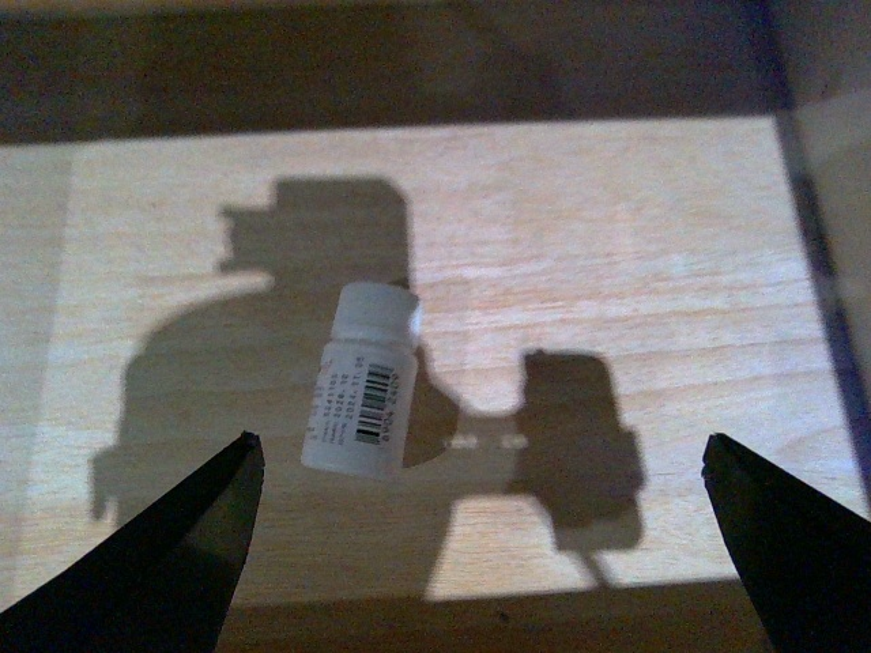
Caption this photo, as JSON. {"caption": "A small white bottle with a barcode on a wooden surface, with dark shadows around it"}
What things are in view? A small white bottle with a barcode and two black gripper fingers are in view.
Who is nearer to the camera, the medicine bottle seen at x=361, y=380 or the object seen at x=653, y=246? The medicine bottle.
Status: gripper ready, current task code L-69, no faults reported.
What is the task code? The current task code is L-69.
How wide must the gripper open to fit around the medicine bottle seen at x=361, y=380? Roughly 2.8 cm.
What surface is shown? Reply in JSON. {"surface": "light wood with visible grain"}
